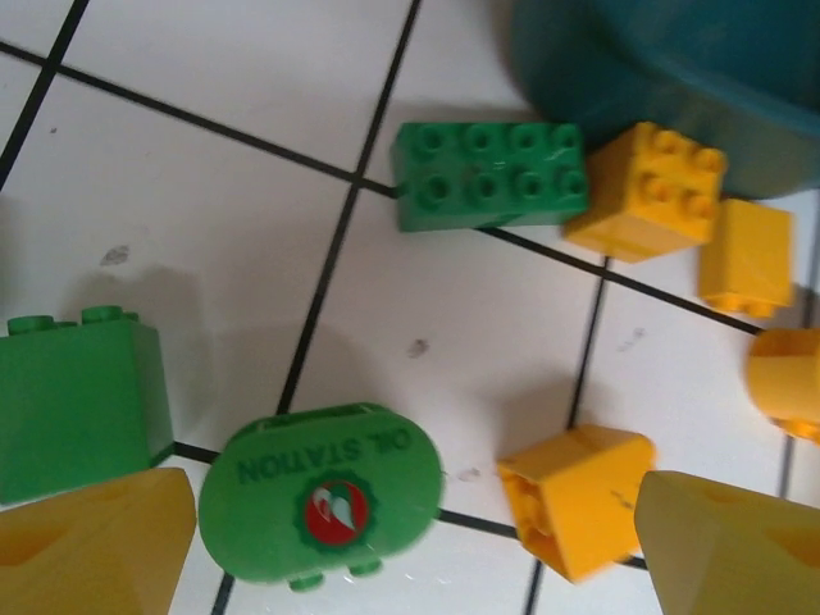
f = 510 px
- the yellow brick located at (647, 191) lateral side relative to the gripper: Right
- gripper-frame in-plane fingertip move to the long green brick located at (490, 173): Right: 2.4 centimeters, up: 4.0 centimeters
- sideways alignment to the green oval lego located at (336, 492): Left: 2.0 centimeters
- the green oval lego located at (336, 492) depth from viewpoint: 12.9 centimeters
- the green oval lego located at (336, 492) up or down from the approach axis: Down
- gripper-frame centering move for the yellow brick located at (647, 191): Right: 7.2 centimeters, up: 3.6 centimeters
